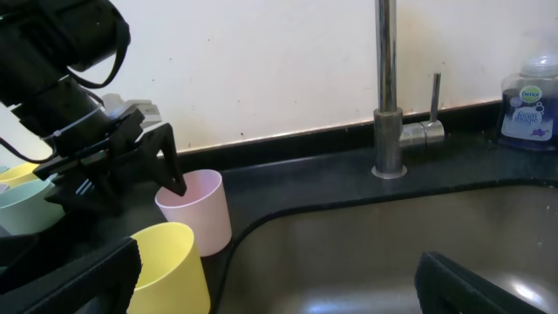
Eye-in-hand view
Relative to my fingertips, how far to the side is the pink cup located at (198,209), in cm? 8.9 cm to the left.
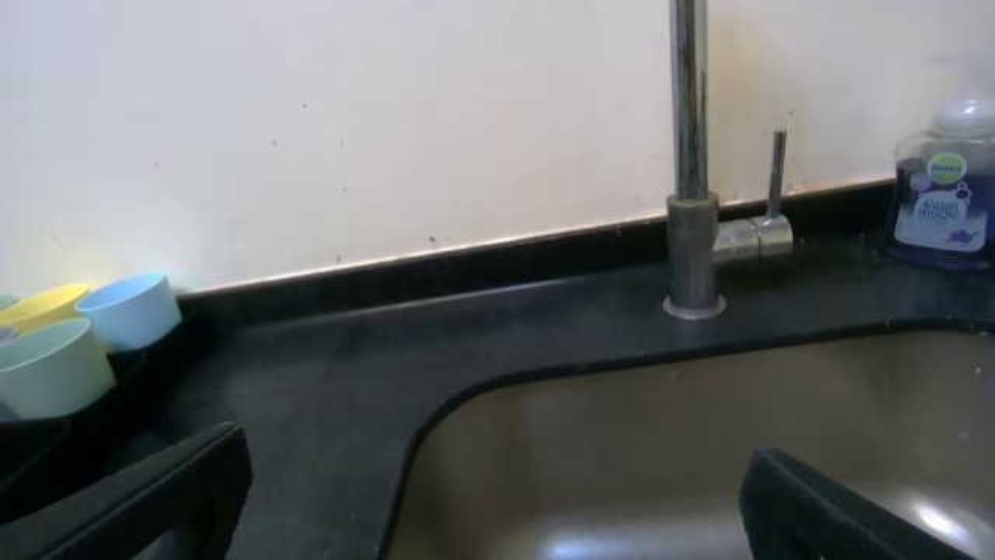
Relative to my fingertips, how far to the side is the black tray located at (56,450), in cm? 31.1 cm to the left.
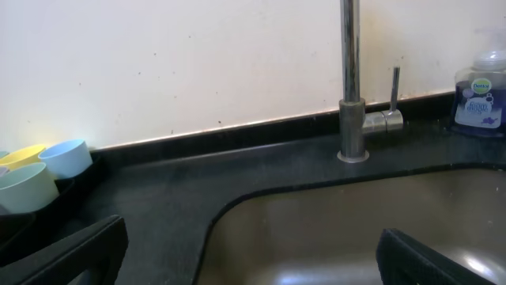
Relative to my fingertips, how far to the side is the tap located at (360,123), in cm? 16.1 cm to the right.
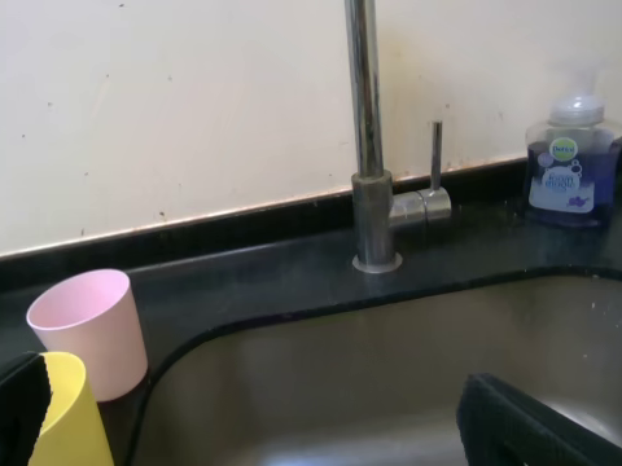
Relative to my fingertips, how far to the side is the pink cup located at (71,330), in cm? 12.9 cm to the left.
